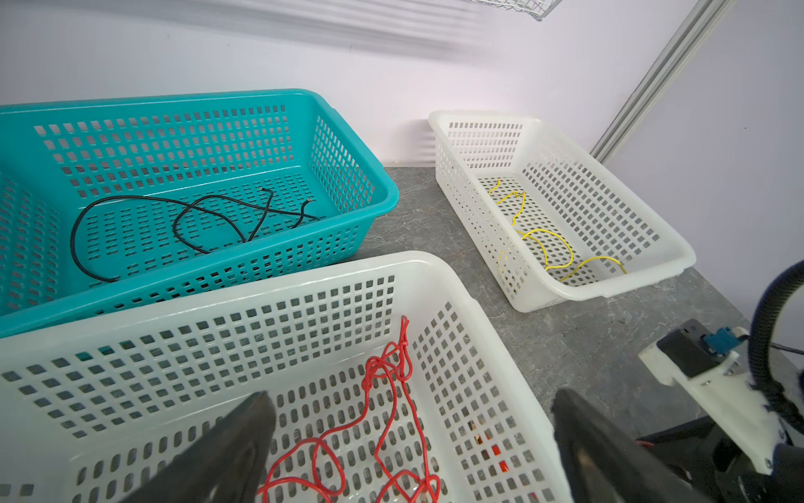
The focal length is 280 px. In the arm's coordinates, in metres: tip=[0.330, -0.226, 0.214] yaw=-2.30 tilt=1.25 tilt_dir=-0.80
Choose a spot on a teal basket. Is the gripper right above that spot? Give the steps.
Teal basket: pixel (191, 147)
Spot straight below the gripper: (354, 489)
Gap right in the image ≈ -0.255 m
Gap up in the image ≈ 0.320 m
Image right, in the arm's axes = (cos(yaw), sin(yaw)) = (cos(-2.30), sin(-2.30)) = (-0.666, -0.746)
Image up, in the arm's axes = (-sin(yaw), cos(yaw)) = (0.746, -0.666)
Move = gap right × image right + gap up × image up = -0.255 × (-0.666, -0.746) + 0.320 × (0.746, -0.666) = (0.409, -0.023) m
Target = tip + move = (0.330, -0.226) + (0.409, -0.023) = (0.739, -0.249) m
Distance to move = √(0.409² + (-0.023)²) = 0.410 m
Lined up (within 0.02 m)? 0.410 ≥ 0.02, so no
